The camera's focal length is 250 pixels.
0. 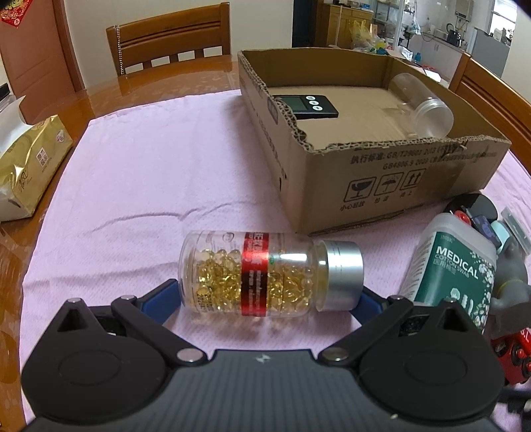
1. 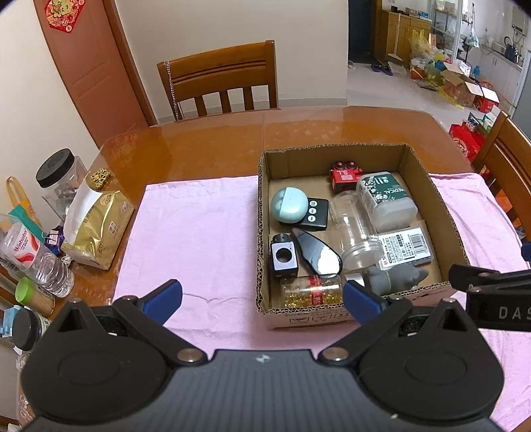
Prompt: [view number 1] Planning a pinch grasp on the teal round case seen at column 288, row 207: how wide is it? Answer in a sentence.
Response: The width of the teal round case seen at column 288, row 207 is 5.1cm.

